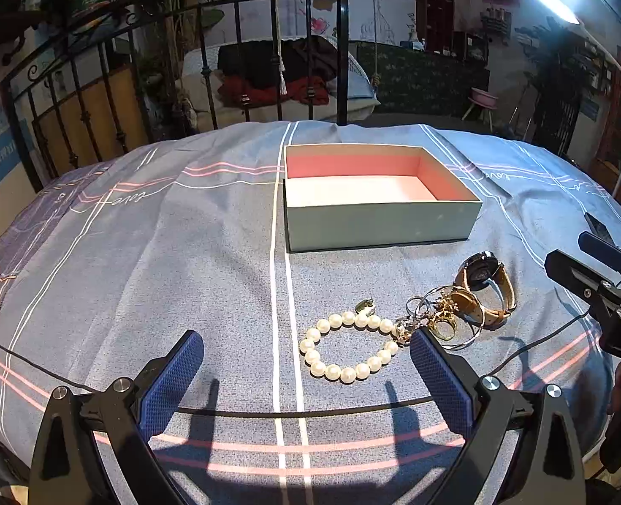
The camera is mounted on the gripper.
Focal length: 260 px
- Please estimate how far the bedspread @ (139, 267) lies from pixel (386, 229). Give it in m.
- 0.244 meters
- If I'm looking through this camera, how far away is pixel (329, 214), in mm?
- 214 millimeters
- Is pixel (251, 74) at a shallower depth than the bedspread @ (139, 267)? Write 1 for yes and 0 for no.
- 0
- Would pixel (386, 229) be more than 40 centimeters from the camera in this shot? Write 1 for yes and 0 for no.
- 0
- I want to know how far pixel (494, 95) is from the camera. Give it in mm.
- 2034 millimeters
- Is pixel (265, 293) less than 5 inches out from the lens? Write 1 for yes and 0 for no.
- 0
